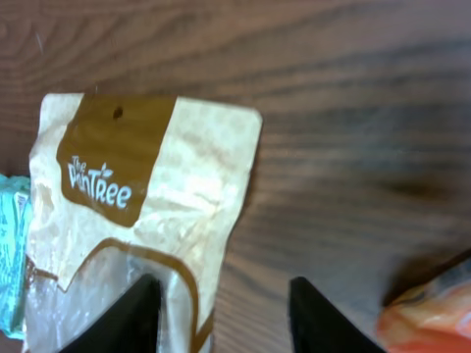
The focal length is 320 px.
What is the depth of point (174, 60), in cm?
17.0
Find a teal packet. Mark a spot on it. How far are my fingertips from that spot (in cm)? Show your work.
Where the fingertips would meet: pixel (232, 291), depth ≈ 9.5 cm
Teal packet: pixel (5, 191), depth ≈ 24.7 cm
Forward = object depth − fingertip depth = 24.7 − 9.5 = 15.2 cm
Right of the fingertips ≈ -17.8 cm
Down from the fingertips ≈ -2.2 cm
Total distance = √(forward² + right² + down²) = √(15.2² + (-17.8)² + (-2.2)²) = 23.5 cm
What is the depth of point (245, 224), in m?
0.160
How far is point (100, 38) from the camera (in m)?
0.196
